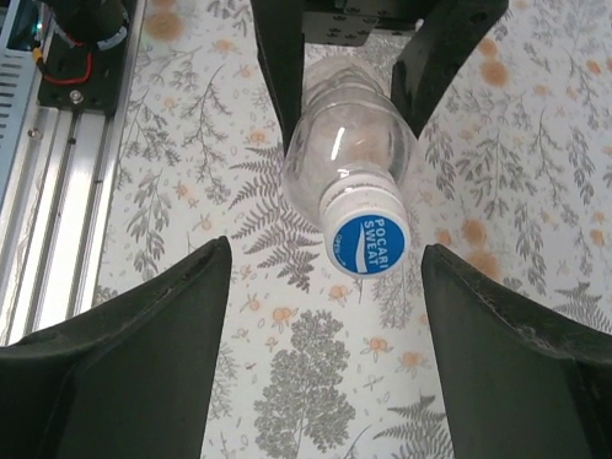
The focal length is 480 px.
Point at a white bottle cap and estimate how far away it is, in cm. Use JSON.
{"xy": [363, 212], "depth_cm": 16.0}
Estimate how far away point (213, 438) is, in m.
0.40
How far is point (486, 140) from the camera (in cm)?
57.9
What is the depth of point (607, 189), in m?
0.60
